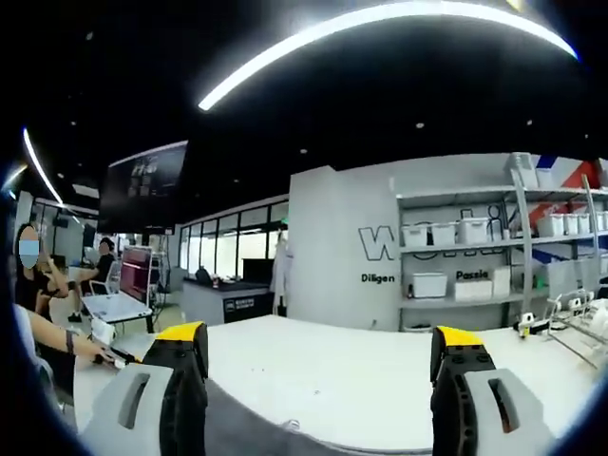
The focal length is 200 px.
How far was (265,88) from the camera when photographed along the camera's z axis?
1545 mm

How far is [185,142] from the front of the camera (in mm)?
589

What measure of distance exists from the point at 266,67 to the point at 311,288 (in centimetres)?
287.3

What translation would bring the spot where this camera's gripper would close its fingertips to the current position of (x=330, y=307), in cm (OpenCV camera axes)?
(20.3, 96.9, 271.5)

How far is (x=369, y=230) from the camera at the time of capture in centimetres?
275.0

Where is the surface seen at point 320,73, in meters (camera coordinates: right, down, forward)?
(0.045, -1.486, 1.375)

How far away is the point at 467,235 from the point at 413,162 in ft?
4.75

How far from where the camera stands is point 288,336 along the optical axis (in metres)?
0.87

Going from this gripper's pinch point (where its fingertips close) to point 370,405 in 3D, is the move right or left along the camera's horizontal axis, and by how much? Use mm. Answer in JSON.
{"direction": "right", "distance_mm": 121}

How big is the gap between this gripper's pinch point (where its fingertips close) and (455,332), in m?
0.08

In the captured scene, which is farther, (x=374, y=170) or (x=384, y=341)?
(x=374, y=170)

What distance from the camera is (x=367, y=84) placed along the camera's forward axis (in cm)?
144.7

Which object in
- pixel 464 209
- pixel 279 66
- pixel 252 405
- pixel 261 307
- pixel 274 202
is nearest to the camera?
pixel 252 405

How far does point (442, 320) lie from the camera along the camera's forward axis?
2034 millimetres

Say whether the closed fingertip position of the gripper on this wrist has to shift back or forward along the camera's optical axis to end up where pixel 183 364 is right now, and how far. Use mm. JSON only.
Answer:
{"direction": "back", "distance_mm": 64}

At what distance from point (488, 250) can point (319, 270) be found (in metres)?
2.43

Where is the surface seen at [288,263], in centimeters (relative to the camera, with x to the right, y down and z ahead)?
(-40.3, 38.4, 295.4)

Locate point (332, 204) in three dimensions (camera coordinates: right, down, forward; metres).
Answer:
(0.248, -0.497, 3.005)

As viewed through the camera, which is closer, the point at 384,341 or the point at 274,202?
the point at 384,341

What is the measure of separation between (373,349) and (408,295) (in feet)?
5.06

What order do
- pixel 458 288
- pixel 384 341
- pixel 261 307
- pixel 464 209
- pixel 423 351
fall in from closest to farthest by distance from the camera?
pixel 423 351
pixel 384 341
pixel 458 288
pixel 464 209
pixel 261 307

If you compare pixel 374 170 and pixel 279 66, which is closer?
pixel 279 66

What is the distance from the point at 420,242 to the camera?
1.96 meters

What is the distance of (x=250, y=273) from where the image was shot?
168.96 inches

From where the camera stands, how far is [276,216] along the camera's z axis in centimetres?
428.1

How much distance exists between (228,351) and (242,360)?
9.3cm

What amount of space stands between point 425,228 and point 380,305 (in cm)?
119.6
